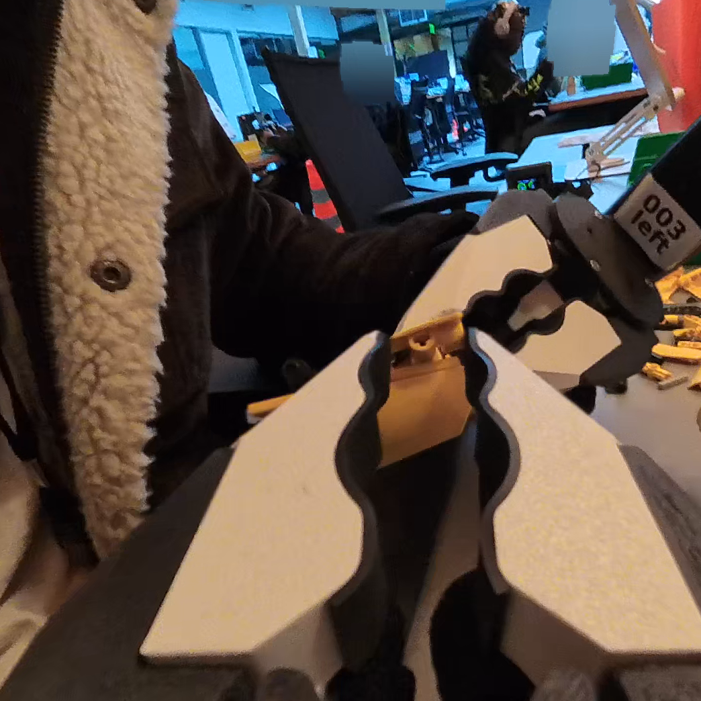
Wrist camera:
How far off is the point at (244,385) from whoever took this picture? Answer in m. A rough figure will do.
0.52 m

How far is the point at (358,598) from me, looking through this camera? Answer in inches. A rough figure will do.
3 in

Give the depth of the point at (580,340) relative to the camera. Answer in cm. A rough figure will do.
20 cm

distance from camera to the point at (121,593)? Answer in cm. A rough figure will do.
7 cm

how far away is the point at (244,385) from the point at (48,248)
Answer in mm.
273 mm

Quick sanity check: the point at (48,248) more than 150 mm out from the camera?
yes

